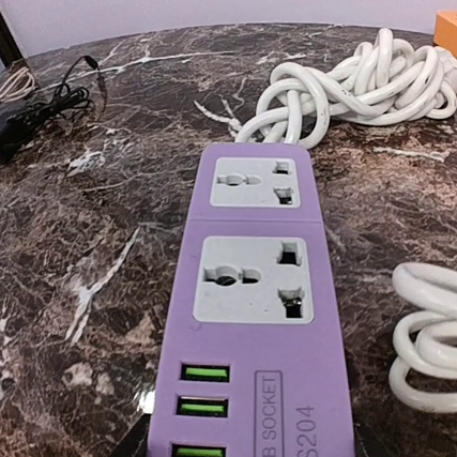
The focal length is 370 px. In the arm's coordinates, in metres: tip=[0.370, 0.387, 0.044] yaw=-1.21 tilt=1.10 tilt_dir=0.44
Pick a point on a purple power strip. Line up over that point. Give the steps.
Purple power strip: at (285, 433)
Going straight down, the gripper lands at: (251, 433)
Error right in the image ≈ 0.010 m
Error up in the image ≈ -0.004 m
Image right, in the arm's axes = (cos(yaw), sin(yaw)) = (cos(-1.21), sin(-1.21)) = (0.353, -0.936)
Image up, in the arm's axes = (-sin(yaw), cos(yaw)) = (0.936, 0.353)
Move = error right × image right + error up × image up = 0.010 × (0.353, -0.936) + (-0.004) × (0.936, 0.353) = (0.000, -0.011) m
New position = tip + move = (0.370, 0.387) + (0.000, -0.011) = (0.370, 0.376) m
Distance to move = √(0.000² + (-0.011)²) = 0.011 m
Already lined up (within 0.02 m)? 0.011 < 0.02, so yes
